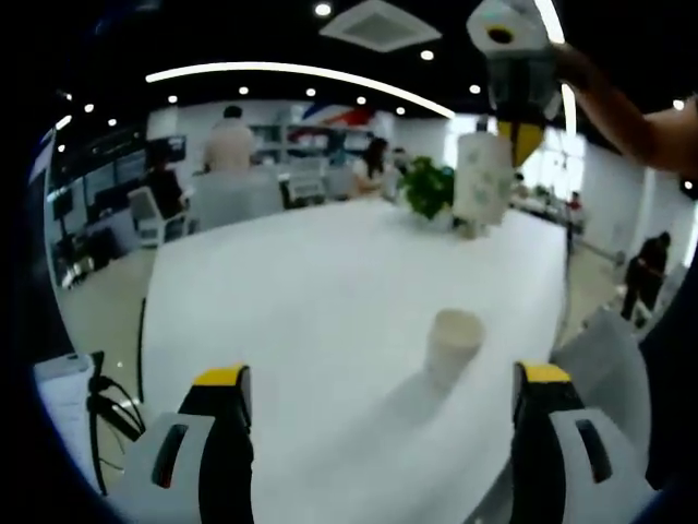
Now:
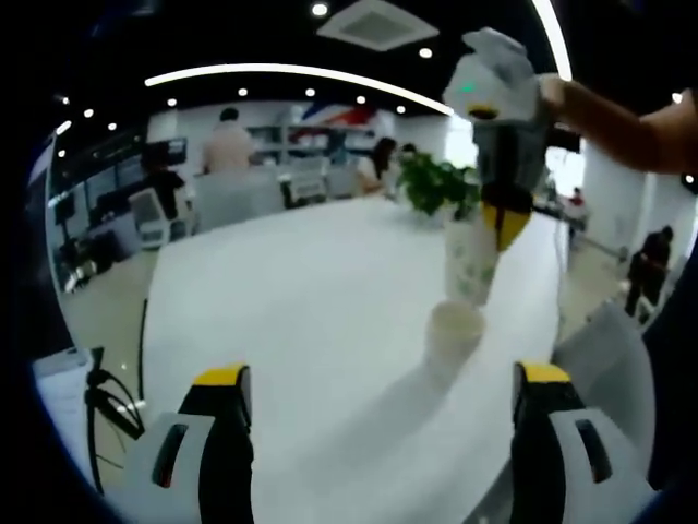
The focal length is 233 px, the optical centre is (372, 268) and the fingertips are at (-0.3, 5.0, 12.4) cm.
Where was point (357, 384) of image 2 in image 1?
[358, 389]
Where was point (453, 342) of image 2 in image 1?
[454, 348]
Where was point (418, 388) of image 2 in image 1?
[419, 393]
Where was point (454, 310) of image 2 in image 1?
[455, 317]
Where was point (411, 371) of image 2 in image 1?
[413, 377]
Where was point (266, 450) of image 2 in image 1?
[266, 451]
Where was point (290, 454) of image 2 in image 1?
[291, 456]
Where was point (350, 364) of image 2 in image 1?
[351, 368]
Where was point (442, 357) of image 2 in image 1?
[443, 363]
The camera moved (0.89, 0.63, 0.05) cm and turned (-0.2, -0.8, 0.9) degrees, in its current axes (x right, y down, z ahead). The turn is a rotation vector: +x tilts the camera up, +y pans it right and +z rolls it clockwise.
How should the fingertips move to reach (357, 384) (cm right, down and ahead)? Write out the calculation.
Same point in image 1: (358, 389)
Lens distortion: small
Without the rotation = (358, 389) rotated by (0.2, 0.8, -0.9) degrees = (363, 388)
Shift in x = 363 - 357 = 6 px, too small to triangulate
Estimated depth ~ 29.7 cm
Right of the camera ~ -2.1 cm
Down from the camera ~ 16.3 cm
From the fingertips = (right, down, depth) - fingertips = (-2.1, 16.3, 29.7) - (-0.3, 5.0, 12.4) = (-1.8, 11.3, 17.3) cm
Between the fingers? no
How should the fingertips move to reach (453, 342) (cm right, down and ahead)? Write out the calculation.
Same point in image 1: (454, 348)
Lens distortion: small
Without the rotation = (454, 348) rotated by (0.2, 0.8, -0.9) degrees = (459, 346)
Shift in x = 459 - 453 = 6 px, too small to triangulate
Estimated depth ~ 24.0 cm
Right of the camera ~ 9.0 cm
Down from the camera ~ 8.3 cm
From the fingertips = (right, down, depth) - fingertips = (9.0, 8.3, 24.0) - (-0.3, 5.0, 12.4) = (9.3, 3.3, 11.6) cm
Between the fingers? no
